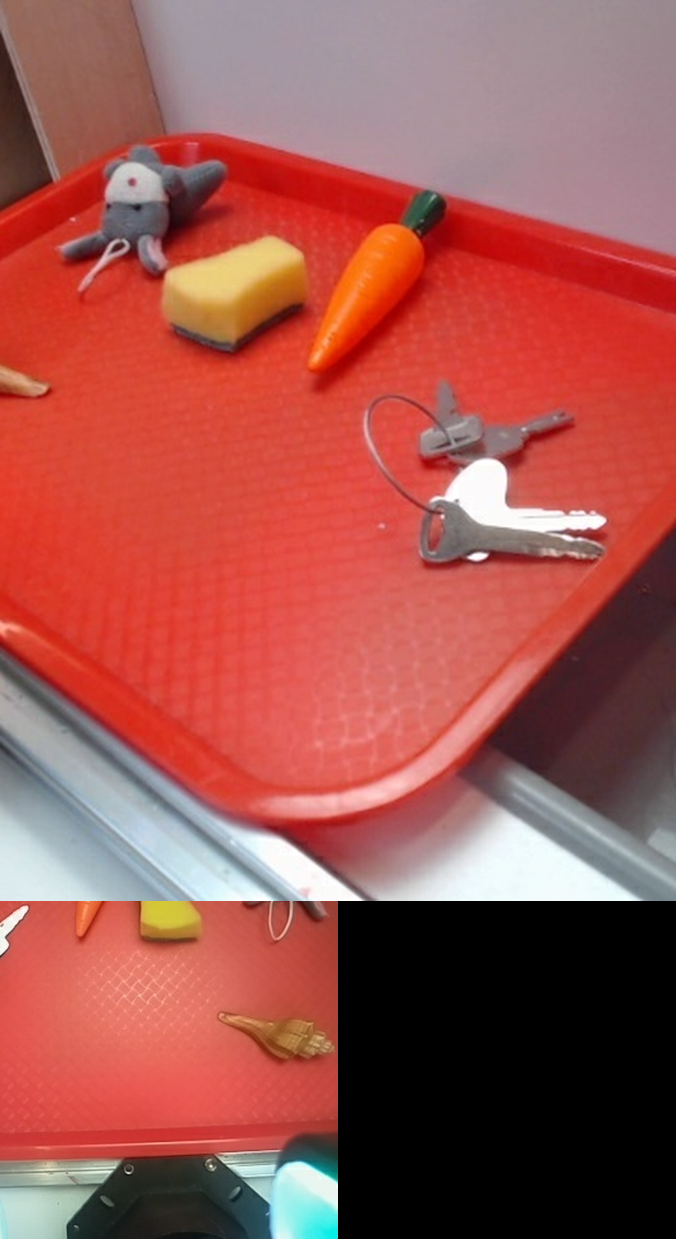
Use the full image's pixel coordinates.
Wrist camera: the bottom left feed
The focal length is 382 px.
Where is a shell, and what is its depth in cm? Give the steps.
Pixel: (280, 1037)
Edge pixels: (273, 1057), (277, 1021)
Size in pixels = sqrt((277 - 273)^2 + (1057 - 1021)^2) = 36 px
Real size: about 2.8 cm
Depth = focal length * real size / size in pixels = 382 * 2.8 / 36 = 29.7 cm
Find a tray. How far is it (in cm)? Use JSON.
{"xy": [138, 1119], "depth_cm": 29.1}
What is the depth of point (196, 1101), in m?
0.292
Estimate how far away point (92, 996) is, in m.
0.298
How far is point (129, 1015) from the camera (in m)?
0.297
